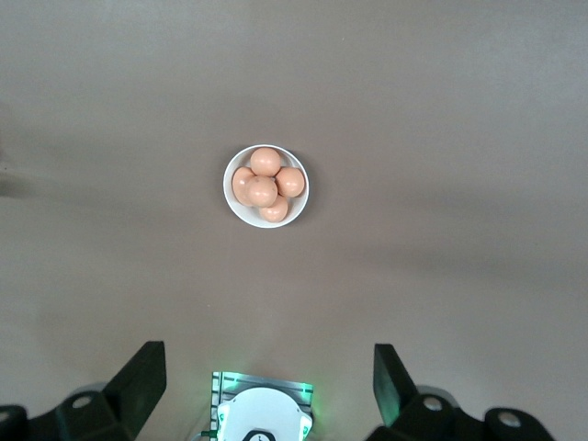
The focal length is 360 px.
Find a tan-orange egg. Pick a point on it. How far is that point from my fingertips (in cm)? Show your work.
Where the fingertips would meet: at (272, 351), depth ≈ 16.4 cm
Tan-orange egg: at (274, 213), depth ≈ 49.6 cm
Forward = object depth − fingertip depth = 49.6 − 16.4 = 33.2 cm
Right of the fingertips ≈ -2.0 cm
Down from the fingertips ≈ -7.1 cm
Straight-line distance = √(forward² + right² + down²) = √(33.2² + (-2.0)² + (-7.1)²) = 34.0 cm
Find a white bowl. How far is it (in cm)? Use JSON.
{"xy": [250, 215], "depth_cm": 52.1}
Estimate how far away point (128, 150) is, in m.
0.532
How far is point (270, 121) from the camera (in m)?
0.503
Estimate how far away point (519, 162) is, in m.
0.498
